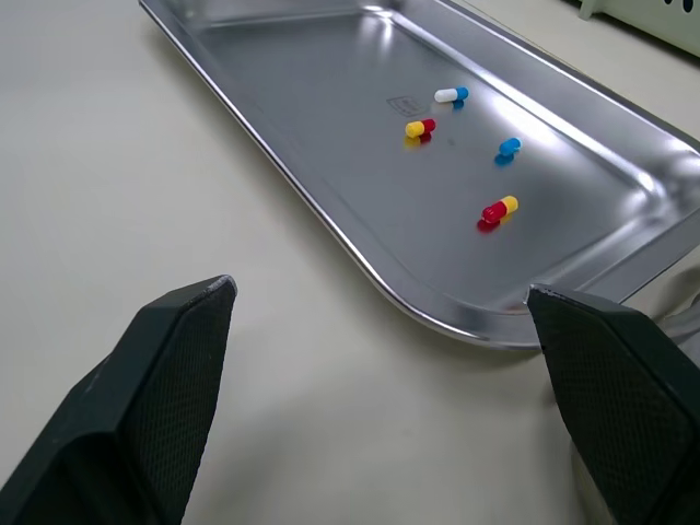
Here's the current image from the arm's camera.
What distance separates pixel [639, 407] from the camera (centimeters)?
Its depth is about 6.4 cm.
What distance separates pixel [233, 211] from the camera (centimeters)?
Its depth is about 16.9 cm.
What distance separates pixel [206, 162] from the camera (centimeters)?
Its depth is about 18.7 cm.
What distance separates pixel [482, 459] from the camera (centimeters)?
Its depth is about 11.8 cm.
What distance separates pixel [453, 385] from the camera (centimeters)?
Its depth is about 13.1 cm.
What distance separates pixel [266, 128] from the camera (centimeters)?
Its depth is about 17.6 cm.
